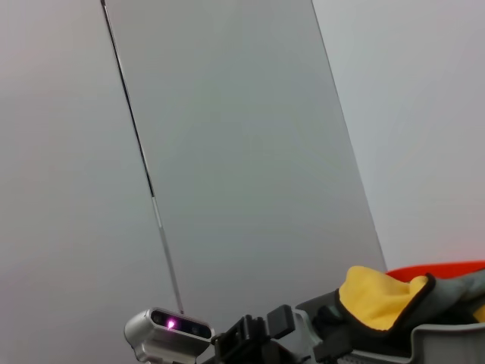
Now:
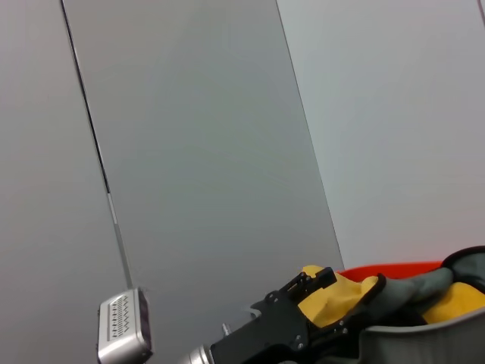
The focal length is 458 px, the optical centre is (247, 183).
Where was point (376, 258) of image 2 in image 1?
[420, 257]
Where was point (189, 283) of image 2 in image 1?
[231, 283]
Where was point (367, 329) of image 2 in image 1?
[419, 327]
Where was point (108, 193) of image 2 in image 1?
[153, 197]
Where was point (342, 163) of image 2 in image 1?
[382, 161]
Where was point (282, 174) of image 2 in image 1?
[321, 174]
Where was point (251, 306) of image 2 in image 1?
[297, 307]
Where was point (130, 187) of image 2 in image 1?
[173, 190]
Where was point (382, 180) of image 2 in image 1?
[425, 178]
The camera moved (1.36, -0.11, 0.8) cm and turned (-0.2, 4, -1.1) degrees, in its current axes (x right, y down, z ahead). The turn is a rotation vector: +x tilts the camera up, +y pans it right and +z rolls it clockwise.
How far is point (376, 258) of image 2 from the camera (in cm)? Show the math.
In image 1: (420, 257)
Lens distortion: small
Without the rotation = (420, 257) rotated by (0.2, -4, 1.1) degrees = (383, 257)
Parallax in x = 383 - 376 = 7 px, too small to triangulate
Estimated depth: about 81.7 cm
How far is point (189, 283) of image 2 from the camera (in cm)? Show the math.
In image 1: (231, 283)
Lens distortion: small
Without the rotation = (231, 283) rotated by (0.2, -4, 1.1) degrees = (197, 281)
Parallax in x = 197 - 189 = 8 px, too small to triangulate
Estimated depth: about 79.1 cm
